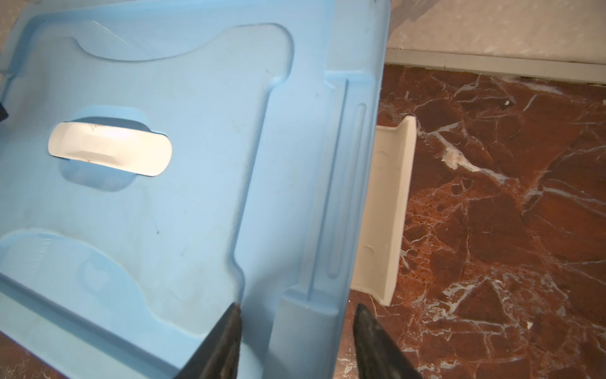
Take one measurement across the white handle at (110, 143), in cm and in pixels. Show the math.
True size ~ 2.5 cm
Edges: (106, 166), (114, 126)
Size in the image = sqrt((114 - 106)**2 + (166 - 126)**2) = 41 px
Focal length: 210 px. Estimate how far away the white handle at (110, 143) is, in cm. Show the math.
Distance = focal length * true size / size in the image = 210 * 2.5 / 41 = 12.8 cm
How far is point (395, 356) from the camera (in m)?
0.064
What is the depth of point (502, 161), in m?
0.232
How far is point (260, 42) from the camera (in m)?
0.121
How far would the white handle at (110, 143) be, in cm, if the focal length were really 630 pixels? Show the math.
Distance = focal length * true size / size in the image = 630 * 2.5 / 41 = 38.4 cm
